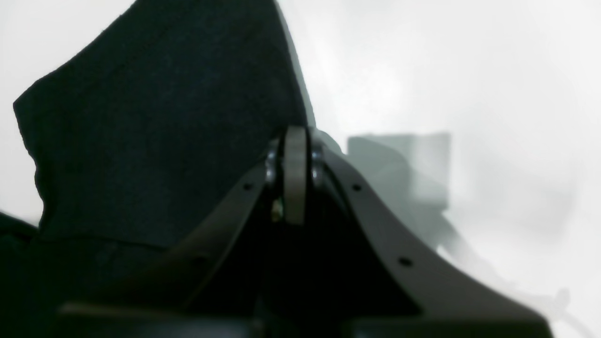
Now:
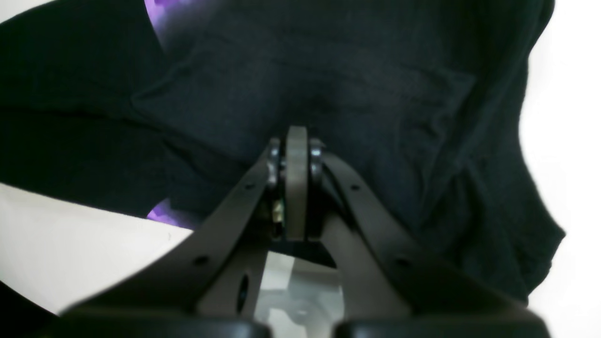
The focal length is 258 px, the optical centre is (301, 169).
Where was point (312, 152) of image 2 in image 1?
on the gripper
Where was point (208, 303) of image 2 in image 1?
on the gripper
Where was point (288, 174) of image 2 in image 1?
moved
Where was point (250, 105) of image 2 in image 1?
out of view
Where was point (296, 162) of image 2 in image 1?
moved
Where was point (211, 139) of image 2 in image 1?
out of view
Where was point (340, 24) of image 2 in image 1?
out of view
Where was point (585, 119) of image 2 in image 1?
out of view
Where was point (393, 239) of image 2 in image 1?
on the gripper
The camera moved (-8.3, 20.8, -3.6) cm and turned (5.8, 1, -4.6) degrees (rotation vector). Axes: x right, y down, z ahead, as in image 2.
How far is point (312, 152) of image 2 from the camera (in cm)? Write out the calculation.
Match in image 1: it moves with the camera, so can't triangulate
Depth ≈ 10.3 cm
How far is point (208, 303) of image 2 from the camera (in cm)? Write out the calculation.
Match in image 1: it moves with the camera, so can't triangulate
Depth ≈ 5.0 cm
